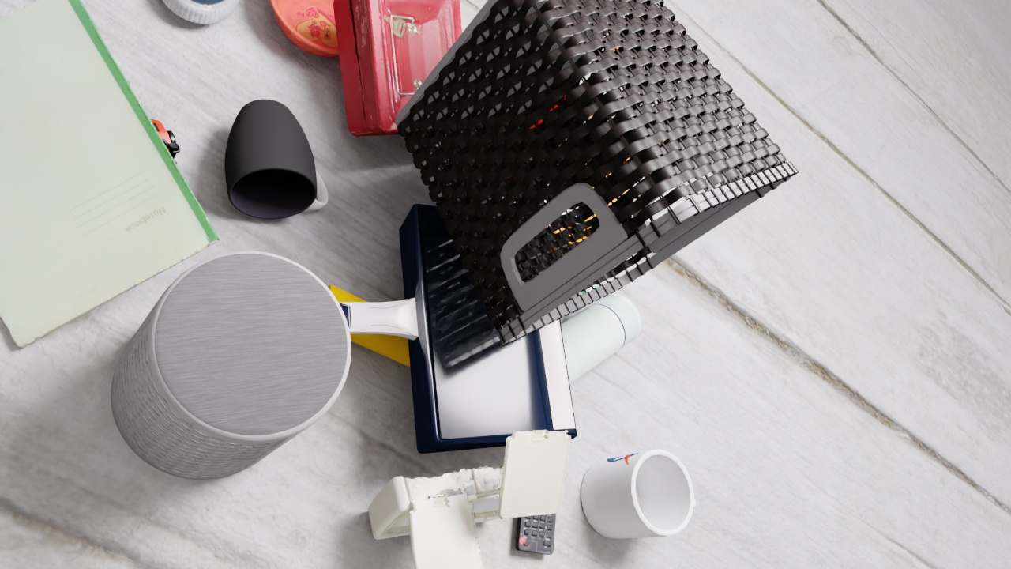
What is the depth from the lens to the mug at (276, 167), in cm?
73.3
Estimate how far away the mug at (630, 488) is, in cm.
82.8
